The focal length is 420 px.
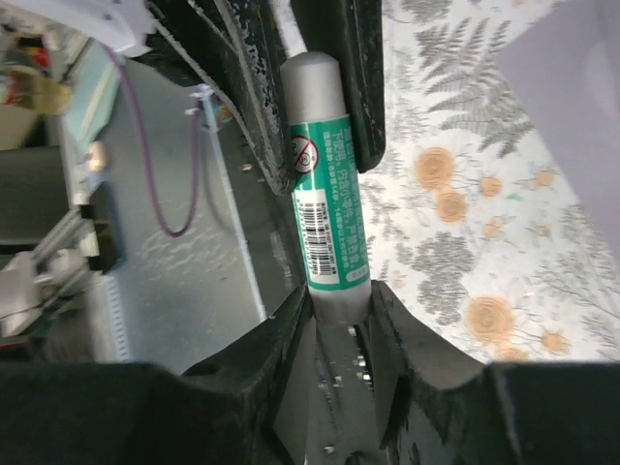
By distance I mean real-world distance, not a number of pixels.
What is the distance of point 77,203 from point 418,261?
74.2cm

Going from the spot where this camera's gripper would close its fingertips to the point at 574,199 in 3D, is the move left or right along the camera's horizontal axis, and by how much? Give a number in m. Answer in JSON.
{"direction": "right", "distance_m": 0.196}

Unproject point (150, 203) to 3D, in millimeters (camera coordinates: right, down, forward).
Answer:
(-259, -46, 709)

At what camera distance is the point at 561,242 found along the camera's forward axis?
1.037 feet

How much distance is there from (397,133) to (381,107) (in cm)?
32.1

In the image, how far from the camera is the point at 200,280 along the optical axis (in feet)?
2.018

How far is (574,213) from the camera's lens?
12.23 inches

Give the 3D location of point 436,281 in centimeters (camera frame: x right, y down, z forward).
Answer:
(11.9, 4.6, 38.3)

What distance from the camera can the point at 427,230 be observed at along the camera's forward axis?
1.284 feet

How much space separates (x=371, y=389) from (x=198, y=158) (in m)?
0.406

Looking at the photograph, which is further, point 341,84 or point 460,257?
point 460,257

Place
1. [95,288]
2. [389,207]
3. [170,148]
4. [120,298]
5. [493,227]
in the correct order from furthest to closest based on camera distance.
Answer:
[95,288], [120,298], [170,148], [389,207], [493,227]

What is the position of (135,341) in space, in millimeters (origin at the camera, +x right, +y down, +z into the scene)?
(-293, 184, 727)

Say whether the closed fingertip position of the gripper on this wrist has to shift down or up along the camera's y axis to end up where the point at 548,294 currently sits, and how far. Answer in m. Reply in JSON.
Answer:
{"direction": "down", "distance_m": 0.030}

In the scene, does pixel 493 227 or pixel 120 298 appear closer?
pixel 493 227

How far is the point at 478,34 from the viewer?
0.367 meters

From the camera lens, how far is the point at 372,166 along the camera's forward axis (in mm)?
117

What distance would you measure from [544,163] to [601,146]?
0.041 metres

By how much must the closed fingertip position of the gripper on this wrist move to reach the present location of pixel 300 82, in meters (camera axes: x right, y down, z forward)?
(-0.014, -0.057, -0.044)

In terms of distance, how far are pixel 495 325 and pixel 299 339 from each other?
30.6cm

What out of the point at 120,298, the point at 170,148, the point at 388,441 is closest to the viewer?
the point at 388,441

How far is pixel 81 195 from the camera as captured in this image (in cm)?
86.9

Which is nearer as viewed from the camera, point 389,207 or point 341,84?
point 341,84

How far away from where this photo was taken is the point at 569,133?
0.316 metres

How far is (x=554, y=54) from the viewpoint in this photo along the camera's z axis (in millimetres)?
324

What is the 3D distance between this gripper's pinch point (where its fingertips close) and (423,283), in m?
0.264

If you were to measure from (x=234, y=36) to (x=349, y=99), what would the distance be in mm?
32
